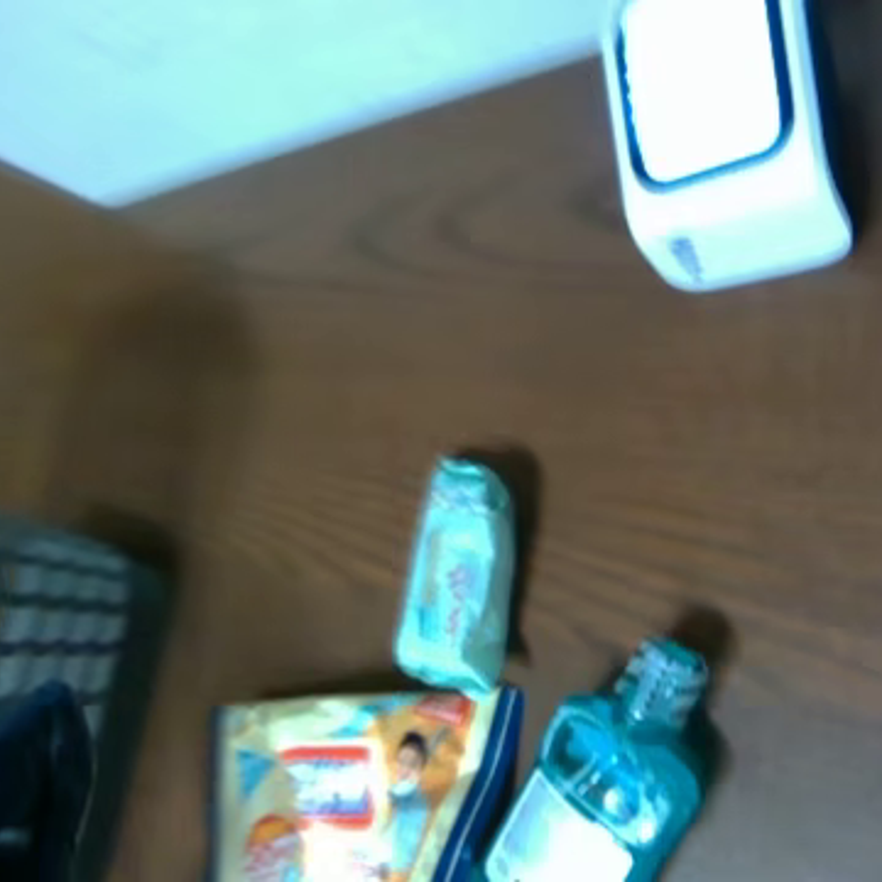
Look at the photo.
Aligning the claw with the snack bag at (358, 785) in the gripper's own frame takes 5.7 cm left and 26.8 cm down.
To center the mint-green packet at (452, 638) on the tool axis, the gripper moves 0.8 cm left and 19.0 cm down.
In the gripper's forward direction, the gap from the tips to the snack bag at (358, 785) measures 23.1 cm.
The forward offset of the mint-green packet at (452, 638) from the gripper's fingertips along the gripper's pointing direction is 25.4 cm.
